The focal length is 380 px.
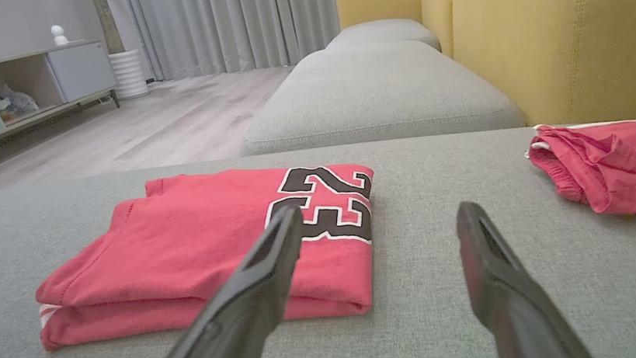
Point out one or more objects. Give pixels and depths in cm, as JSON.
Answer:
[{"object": "garment", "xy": [203, 248], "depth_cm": 26.9}]

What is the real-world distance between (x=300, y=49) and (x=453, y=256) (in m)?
3.774

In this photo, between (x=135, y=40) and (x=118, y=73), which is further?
(x=135, y=40)

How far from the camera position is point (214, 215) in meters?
0.290

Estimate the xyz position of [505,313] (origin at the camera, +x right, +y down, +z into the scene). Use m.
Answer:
(0.038, 0.027, 0.073)

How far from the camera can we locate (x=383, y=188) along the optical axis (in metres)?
0.354

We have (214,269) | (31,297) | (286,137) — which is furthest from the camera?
(286,137)

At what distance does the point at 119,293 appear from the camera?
0.254 m

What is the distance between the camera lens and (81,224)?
0.408 metres

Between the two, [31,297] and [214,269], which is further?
[31,297]

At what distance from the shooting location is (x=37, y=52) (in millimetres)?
2468

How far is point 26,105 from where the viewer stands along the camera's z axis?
2.565 m

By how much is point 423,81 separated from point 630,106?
38.9 cm

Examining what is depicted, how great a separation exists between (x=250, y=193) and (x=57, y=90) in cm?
285.1

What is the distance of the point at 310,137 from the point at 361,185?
410 millimetres

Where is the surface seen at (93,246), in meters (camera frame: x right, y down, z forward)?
(-0.165, 0.050, 0.306)

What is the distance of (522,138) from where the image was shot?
428mm

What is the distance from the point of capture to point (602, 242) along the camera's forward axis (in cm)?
23.9
